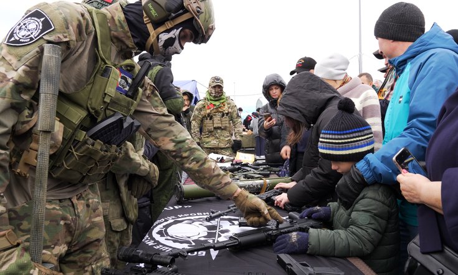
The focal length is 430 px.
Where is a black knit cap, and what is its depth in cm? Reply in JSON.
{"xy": [346, 135], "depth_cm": 166.4}
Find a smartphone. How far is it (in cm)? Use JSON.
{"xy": [407, 162], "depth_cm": 142.2}
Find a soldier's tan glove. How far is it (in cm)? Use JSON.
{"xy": [255, 209], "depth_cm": 174.2}
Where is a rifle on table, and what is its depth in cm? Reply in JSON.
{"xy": [230, 243], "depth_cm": 152.4}
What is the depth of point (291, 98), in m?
2.204
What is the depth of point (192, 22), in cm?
162.9
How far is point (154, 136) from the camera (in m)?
1.757
